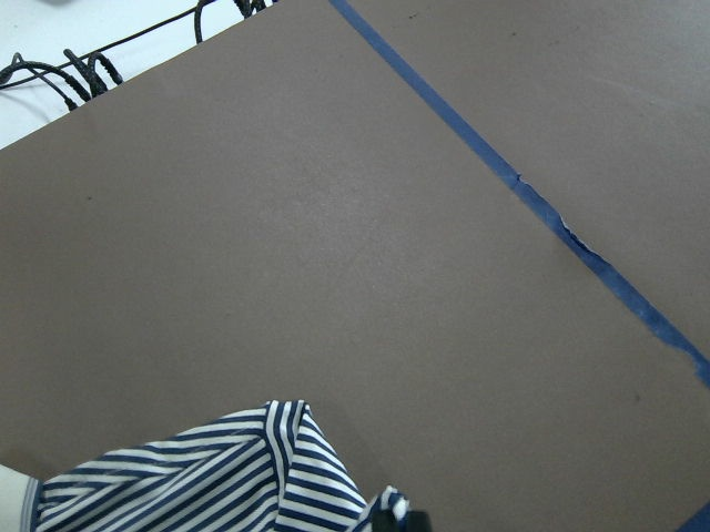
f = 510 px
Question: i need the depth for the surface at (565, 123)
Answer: 30.9 centimeters

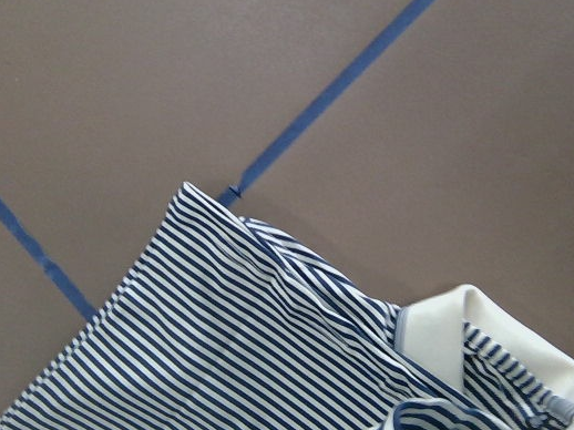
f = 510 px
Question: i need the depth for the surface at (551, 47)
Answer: 30.9 centimeters

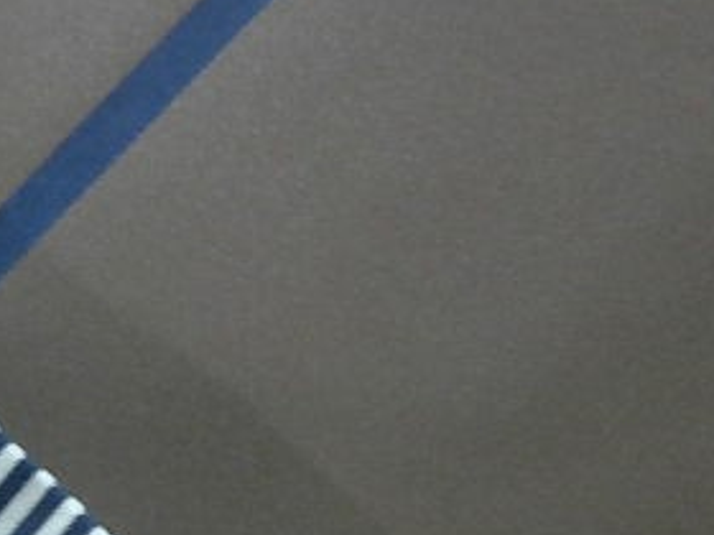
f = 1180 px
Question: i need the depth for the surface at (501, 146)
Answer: 19.7 centimeters

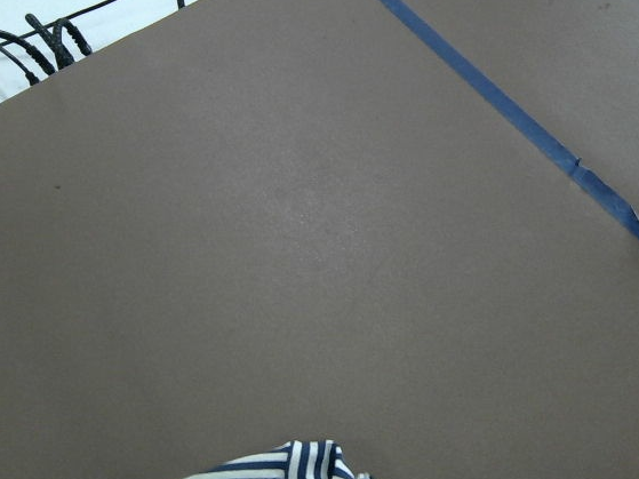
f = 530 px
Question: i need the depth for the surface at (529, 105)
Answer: 27.2 centimeters

